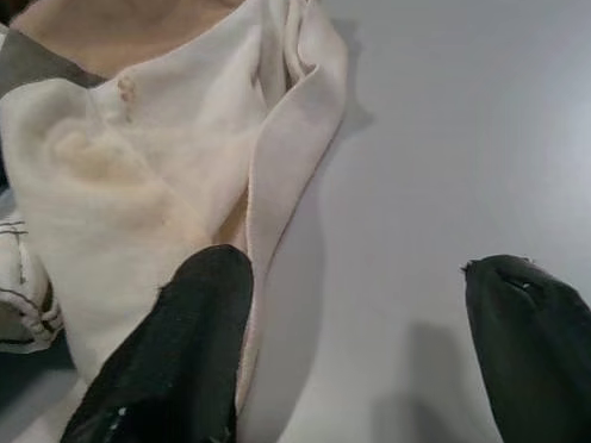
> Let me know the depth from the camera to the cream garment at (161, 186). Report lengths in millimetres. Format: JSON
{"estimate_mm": 164}
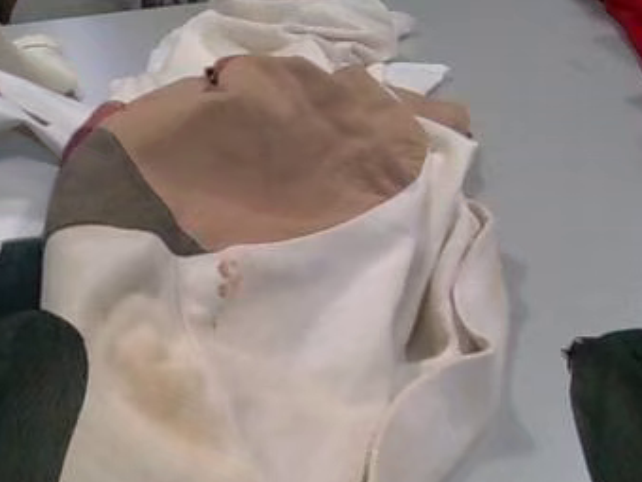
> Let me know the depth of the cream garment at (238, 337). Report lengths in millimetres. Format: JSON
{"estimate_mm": 190}
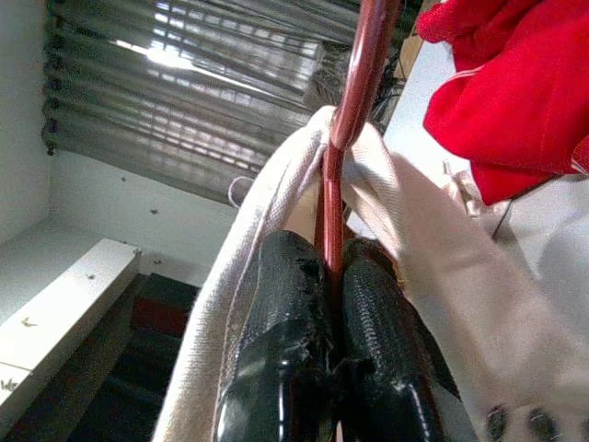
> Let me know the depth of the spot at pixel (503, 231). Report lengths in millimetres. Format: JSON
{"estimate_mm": 265}
